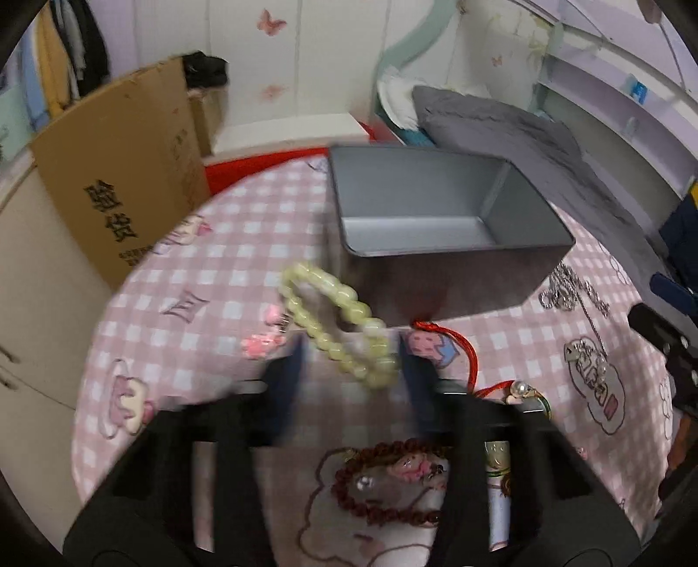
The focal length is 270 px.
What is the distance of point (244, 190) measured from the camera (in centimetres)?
22.8

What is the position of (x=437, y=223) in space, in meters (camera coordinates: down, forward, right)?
(-0.038, 0.216, 0.072)

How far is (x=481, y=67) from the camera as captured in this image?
107.0cm

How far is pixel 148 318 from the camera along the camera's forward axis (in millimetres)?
142

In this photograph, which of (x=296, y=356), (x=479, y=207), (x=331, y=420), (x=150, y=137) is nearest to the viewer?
(x=296, y=356)

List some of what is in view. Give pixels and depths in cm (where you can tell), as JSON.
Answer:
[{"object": "dark red beaded bracelet", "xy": [384, 480]}, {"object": "red cord", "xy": [472, 357]}, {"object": "pink-and-white checked cloth", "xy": [227, 271], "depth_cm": 17.2}, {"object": "open grey rectangular metal tin", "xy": [436, 244]}, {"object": "pearl bead", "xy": [521, 395], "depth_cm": 12.4}, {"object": "pale yellow-green beaded bracelet", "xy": [336, 323]}]

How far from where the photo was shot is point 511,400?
0.404 feet

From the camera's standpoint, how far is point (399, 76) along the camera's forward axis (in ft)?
3.469

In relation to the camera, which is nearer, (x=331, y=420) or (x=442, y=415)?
(x=442, y=415)

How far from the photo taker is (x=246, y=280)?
16.8 cm

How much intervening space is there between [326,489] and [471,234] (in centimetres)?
21.0

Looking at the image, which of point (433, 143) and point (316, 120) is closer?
point (433, 143)

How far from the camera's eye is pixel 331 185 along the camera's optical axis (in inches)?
5.22

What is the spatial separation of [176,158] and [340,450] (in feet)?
2.455

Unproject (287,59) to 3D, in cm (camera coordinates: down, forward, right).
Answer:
(-93.2, 91.4, -28.2)

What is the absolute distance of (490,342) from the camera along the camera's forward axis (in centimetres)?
15.3

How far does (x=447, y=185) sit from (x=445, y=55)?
1.387m

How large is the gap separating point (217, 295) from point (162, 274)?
0.054 m
